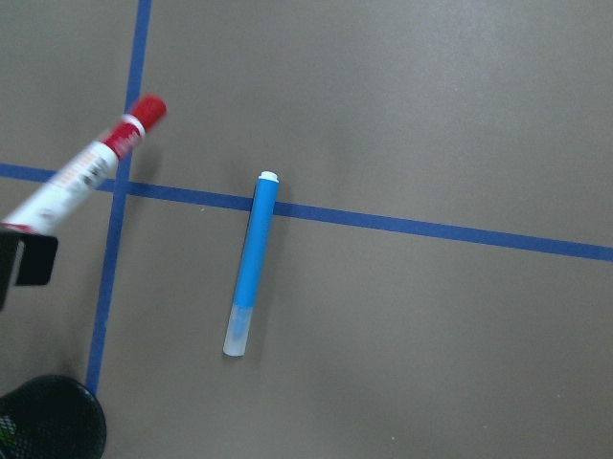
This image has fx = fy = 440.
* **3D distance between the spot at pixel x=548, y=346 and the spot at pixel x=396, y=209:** 14.8 cm.
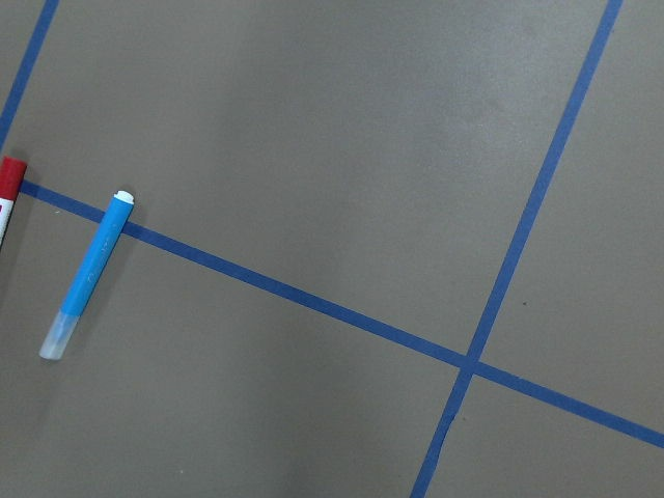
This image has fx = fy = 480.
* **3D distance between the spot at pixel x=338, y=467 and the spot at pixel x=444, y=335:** 12.5 cm.
